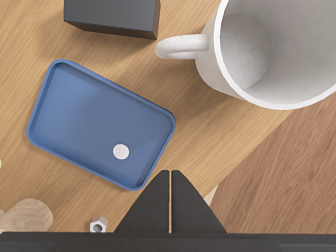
Q1. Next: the coin at (x=121, y=151) or the spot at (x=119, y=26), which is closer to the camera?
A1. spot at (x=119, y=26)

Q2. Range to the tray at (x=99, y=123)? Report lengths in metres. Just the number.
A2. 0.243

Q3. What's the depth to the nut at (x=100, y=222)? Report lengths in metres. Just the number.
A3. 0.265

Q4. Relative to the camera, is the mug at (x=264, y=51) nearer than the spot at (x=131, y=177)?
A4. yes

Q5. Next, the distance between the cylinder at (x=27, y=216) and the nut at (x=100, y=222). Report lengths in metres. Just the number.
A5. 0.083

Q6. The block at (x=115, y=16): less than 0.3 m from camera?
A6. yes

Q7. please estimate depth for the spot at (x=103, y=123)
Report lengths in metres. Just the number.
A7. 0.242

Q8. Compare the depth of the spot at (x=333, y=112) and the spot at (x=213, y=175). Which is farther?
A8. spot at (x=333, y=112)

